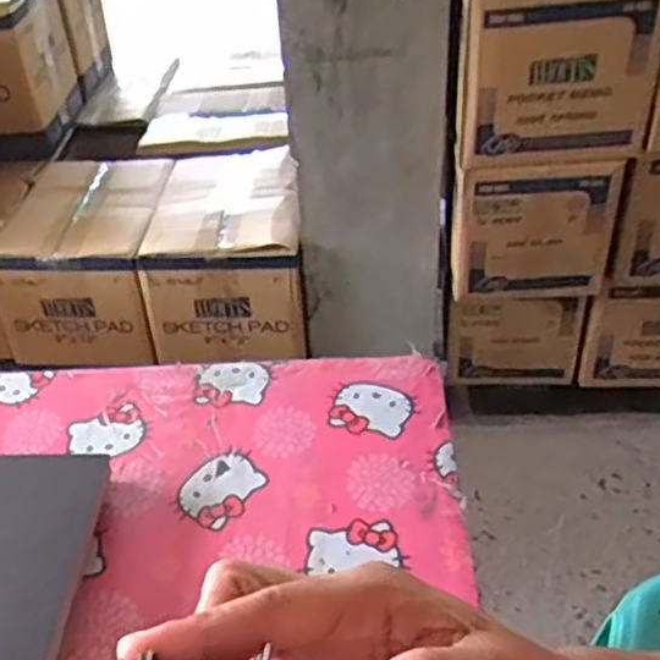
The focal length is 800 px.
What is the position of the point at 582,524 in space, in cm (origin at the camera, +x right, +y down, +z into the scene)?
(52.5, 41.0, 171.0)

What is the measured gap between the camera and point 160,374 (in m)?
0.87

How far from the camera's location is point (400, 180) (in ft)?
5.18

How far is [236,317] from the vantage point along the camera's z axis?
5.544ft

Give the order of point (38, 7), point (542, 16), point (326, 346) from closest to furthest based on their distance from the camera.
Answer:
point (542, 16) < point (326, 346) < point (38, 7)

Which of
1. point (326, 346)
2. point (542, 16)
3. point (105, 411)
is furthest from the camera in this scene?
point (326, 346)

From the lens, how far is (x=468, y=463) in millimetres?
1825

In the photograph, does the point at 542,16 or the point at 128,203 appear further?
the point at 128,203

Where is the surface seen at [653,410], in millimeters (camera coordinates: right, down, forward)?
(739, 187, 1910)

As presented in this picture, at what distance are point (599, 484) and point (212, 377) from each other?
3.974 ft

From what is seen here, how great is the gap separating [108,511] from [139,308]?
3.347 feet

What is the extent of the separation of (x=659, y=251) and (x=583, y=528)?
58.2 centimetres

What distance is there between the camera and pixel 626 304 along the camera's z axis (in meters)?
1.70

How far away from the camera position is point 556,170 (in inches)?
57.45

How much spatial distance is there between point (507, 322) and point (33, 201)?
112.6 cm

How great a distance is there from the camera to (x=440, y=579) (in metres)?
0.66

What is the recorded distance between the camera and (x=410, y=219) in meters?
1.64

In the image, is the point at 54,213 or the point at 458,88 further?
the point at 54,213

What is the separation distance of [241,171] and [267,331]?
1.305 ft

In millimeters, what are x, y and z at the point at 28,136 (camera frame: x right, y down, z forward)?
(-767, -492, 2006)

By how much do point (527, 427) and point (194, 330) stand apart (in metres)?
0.81

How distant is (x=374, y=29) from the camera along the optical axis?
1366 millimetres

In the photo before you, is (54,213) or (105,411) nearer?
(105,411)
